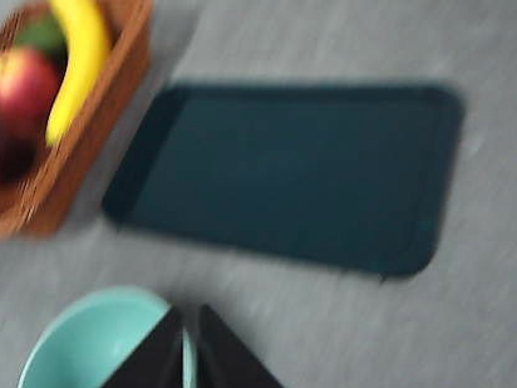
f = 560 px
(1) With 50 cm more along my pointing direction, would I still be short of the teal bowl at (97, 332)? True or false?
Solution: false
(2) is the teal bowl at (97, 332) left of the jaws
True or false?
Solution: true
